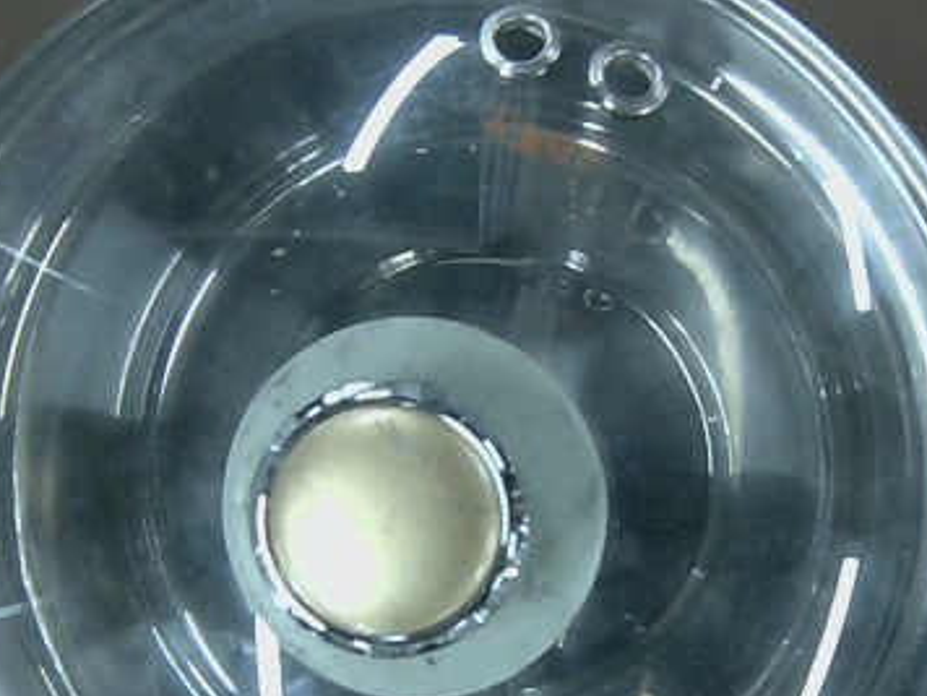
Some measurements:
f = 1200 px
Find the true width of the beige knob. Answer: About 3.8 centimetres.
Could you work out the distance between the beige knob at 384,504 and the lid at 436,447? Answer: About 1.2 centimetres.
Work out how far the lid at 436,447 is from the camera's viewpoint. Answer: About 19.1 centimetres.
